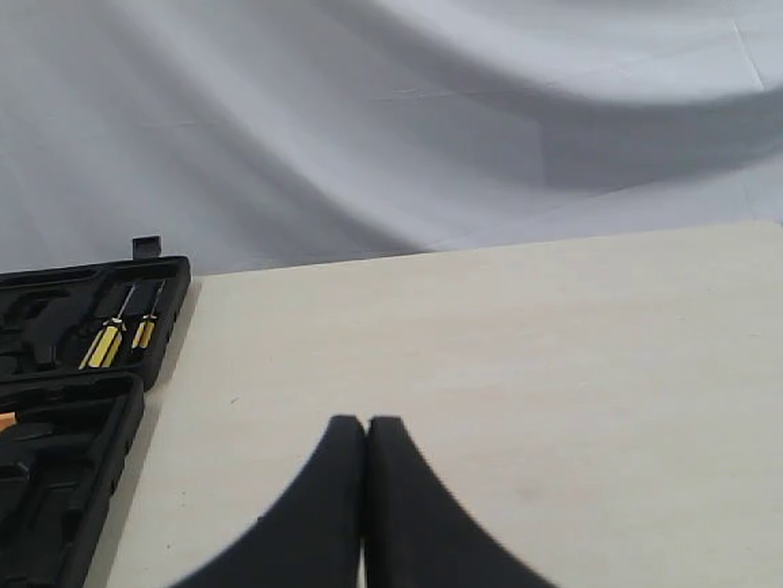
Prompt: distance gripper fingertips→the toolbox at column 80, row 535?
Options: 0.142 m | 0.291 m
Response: 0.291 m

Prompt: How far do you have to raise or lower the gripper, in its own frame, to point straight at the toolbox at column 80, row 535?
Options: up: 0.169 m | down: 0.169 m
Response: down: 0.169 m

